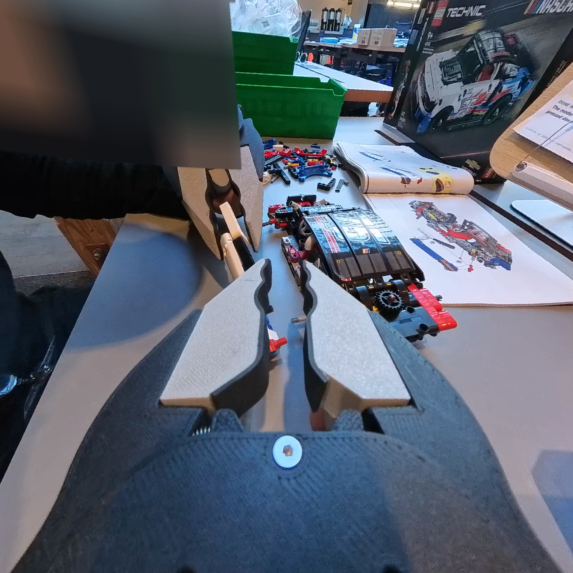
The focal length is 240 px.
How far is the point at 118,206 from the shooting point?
330 millimetres

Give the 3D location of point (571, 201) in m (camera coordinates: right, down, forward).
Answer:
(0.351, -0.104, 0.296)

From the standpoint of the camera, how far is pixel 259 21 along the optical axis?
655mm

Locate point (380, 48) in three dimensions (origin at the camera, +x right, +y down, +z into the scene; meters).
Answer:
(0.973, -2.462, 2.484)

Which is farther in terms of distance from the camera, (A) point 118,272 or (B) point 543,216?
(B) point 543,216

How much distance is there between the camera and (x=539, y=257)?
0.313 meters

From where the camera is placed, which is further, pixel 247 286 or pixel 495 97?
pixel 495 97

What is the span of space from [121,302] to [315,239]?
0.639ft

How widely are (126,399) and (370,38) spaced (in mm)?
3845

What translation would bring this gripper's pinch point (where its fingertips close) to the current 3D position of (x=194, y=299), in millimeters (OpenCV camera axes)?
(-92, 27, 88)

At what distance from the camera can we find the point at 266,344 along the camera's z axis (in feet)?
0.285

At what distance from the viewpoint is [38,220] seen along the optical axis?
150.5 centimetres

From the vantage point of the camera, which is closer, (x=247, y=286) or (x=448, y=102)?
(x=247, y=286)

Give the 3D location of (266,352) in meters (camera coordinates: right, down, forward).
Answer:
(-0.007, 0.023, 0.085)

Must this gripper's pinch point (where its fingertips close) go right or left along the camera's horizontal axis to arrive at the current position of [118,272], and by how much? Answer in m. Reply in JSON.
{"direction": "left", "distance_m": 0.183}

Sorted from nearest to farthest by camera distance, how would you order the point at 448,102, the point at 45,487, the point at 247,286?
the point at 247,286 < the point at 45,487 < the point at 448,102

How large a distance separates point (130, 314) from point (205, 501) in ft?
0.735

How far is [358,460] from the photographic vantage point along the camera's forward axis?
0.159 ft

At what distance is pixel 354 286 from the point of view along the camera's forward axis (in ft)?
0.609

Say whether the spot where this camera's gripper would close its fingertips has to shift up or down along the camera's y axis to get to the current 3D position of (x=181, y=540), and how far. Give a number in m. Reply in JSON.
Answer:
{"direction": "down", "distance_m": 0.055}

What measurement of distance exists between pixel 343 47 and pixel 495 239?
14.311 feet

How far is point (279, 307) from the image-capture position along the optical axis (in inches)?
9.41

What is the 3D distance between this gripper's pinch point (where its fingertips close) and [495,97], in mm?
579

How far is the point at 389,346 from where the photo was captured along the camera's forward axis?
8.0 cm

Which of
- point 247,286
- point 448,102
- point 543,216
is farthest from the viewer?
point 448,102

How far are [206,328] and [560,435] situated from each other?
0.257m

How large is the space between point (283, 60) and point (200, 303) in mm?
850
